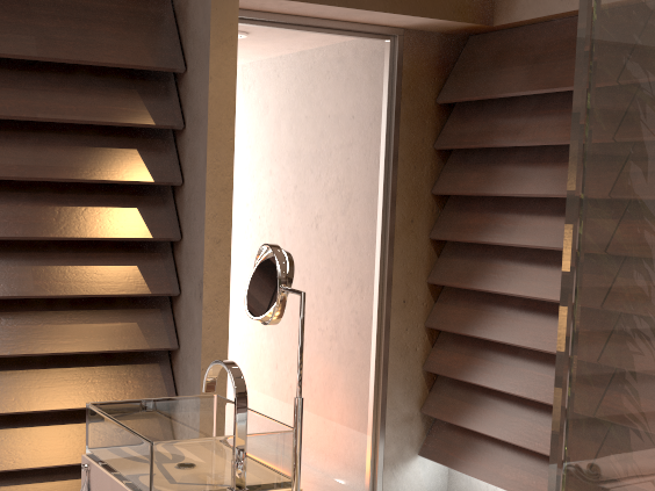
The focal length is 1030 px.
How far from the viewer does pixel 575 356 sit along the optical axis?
1.03m

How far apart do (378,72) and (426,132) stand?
1.10 feet

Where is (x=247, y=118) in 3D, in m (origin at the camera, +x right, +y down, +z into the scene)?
(-0.31, -0.49, 4.01)

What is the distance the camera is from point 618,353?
38.7 inches

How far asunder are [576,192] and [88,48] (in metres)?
2.57

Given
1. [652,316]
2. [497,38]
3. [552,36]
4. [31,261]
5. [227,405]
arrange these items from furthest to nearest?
[497,38] > [552,36] > [31,261] > [227,405] > [652,316]

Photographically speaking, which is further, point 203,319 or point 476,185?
point 476,185

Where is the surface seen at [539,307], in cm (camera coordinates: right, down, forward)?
(80, 24, 400)

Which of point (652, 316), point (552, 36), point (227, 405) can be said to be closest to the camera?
point (652, 316)

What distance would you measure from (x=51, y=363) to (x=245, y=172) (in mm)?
1118

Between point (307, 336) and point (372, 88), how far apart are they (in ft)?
3.44

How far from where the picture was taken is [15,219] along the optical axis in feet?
10.6

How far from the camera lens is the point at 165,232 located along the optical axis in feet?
11.4

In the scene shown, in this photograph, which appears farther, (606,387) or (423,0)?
(423,0)

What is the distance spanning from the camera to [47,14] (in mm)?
3303

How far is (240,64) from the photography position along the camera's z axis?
399 cm

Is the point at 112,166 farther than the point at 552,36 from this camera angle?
No

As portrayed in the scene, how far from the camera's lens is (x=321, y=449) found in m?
4.28

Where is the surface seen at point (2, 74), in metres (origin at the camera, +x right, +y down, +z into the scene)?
(-1.03, -0.55, 3.23)

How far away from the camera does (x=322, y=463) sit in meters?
4.29

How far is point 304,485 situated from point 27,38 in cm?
213

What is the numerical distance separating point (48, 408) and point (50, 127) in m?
0.92

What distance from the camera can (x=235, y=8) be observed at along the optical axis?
11.1 feet
